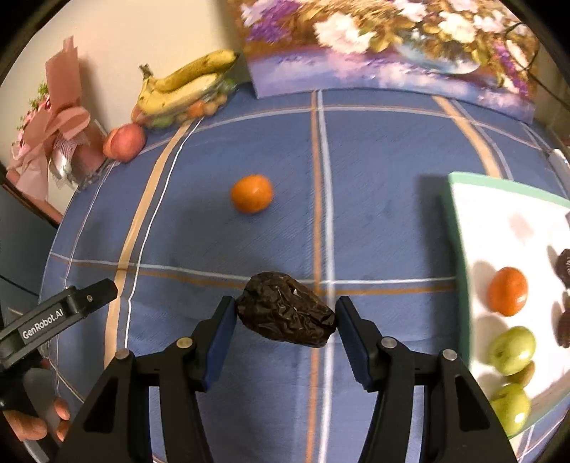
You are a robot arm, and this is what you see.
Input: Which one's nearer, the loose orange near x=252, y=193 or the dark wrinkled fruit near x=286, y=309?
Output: The dark wrinkled fruit, it seems.
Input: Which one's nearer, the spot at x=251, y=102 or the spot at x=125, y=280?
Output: The spot at x=125, y=280, it seems.
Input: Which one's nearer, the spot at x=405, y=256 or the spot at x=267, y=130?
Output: The spot at x=405, y=256, it seems.
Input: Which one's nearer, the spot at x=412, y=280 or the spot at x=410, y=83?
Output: The spot at x=412, y=280, it seems.
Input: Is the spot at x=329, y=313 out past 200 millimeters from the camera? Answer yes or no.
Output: No
